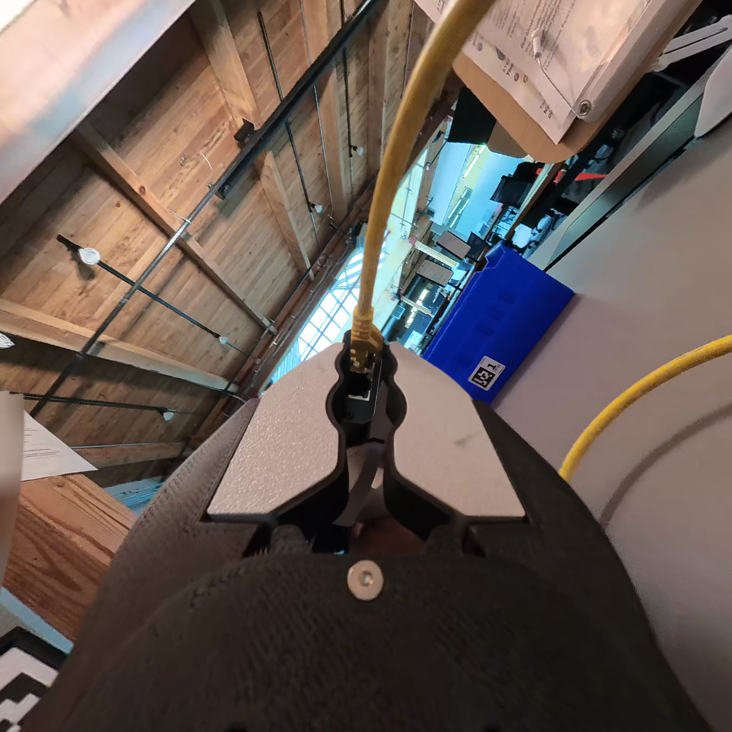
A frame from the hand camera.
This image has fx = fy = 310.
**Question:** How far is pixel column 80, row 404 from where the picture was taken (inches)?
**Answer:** Relative to the camera, pixel column 80, row 404 sits at a depth of 123.5 in.

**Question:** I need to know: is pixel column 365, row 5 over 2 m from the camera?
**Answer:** yes

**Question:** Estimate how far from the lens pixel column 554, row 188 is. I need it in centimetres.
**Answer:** Along the camera's viewing axis, pixel column 554, row 188 is 176.1 cm out.

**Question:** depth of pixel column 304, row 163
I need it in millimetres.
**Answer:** The distance between the lens and pixel column 304, row 163 is 4237 mm.

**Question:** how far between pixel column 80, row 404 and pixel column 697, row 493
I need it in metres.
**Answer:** Straight-line distance, pixel column 80, row 404 to pixel column 697, row 493: 4.299 m.

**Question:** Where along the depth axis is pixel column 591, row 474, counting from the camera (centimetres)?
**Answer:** Measured from the camera, pixel column 591, row 474 is 17.7 cm away.

